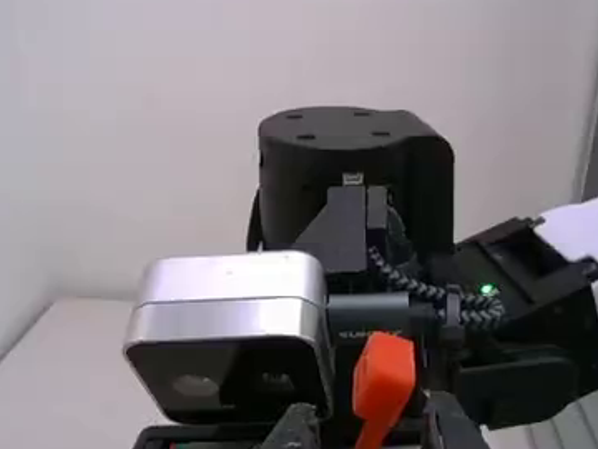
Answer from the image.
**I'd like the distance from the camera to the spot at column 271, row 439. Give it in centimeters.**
8.0

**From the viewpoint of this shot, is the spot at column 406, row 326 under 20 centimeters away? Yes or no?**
yes

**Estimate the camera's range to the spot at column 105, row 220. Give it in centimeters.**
99.1

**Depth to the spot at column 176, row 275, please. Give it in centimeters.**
14.9

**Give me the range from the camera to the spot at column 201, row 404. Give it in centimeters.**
16.2

